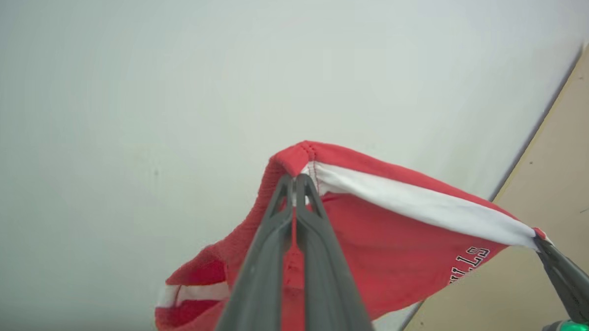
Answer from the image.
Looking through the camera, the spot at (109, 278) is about 41.1 cm away.
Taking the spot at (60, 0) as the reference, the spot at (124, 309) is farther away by 17.5 cm.
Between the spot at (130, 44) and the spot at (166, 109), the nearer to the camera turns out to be the spot at (130, 44).
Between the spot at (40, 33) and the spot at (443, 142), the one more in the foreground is the spot at (40, 33).
